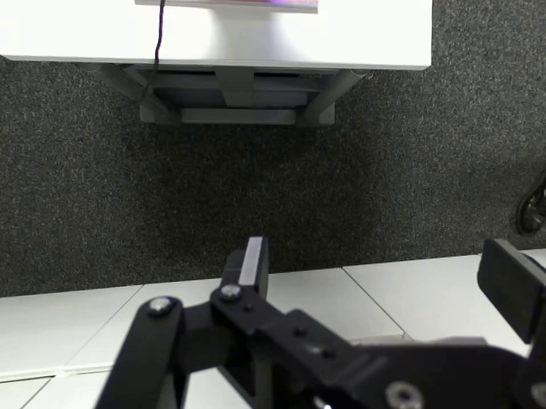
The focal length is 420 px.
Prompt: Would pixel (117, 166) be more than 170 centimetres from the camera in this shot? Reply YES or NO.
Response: NO.

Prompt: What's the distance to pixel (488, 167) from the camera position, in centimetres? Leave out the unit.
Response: 125

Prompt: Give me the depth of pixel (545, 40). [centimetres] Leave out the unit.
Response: 122

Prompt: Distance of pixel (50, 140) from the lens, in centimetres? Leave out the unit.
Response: 115

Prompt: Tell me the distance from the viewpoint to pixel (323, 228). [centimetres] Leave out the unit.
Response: 124

